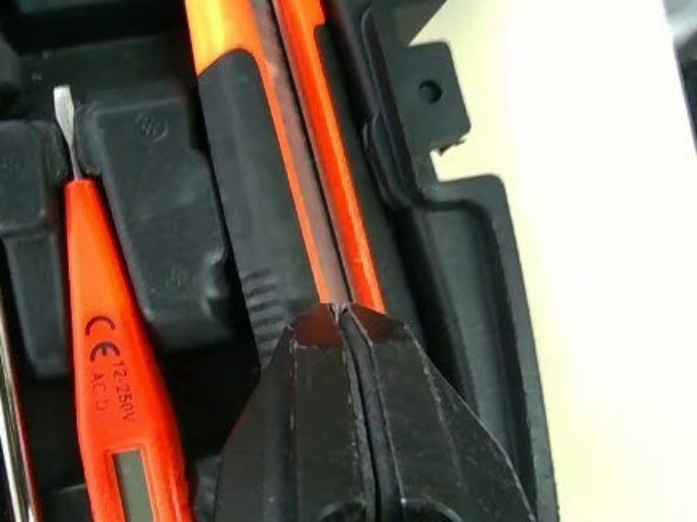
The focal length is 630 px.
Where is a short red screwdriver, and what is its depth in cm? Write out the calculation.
Position in the image: (120, 436)
Edge pixels: (74, 379), (156, 364)
Size in the image = √((156 − 74)² + (379 − 364)²) = 83 px
Actual size ≈ 1.4 cm
Depth = focal length × actual size / size in the image = 630 × 1.4 / 83 = 10.6 cm
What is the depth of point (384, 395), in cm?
7.0
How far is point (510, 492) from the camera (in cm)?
6.3
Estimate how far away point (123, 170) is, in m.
0.110
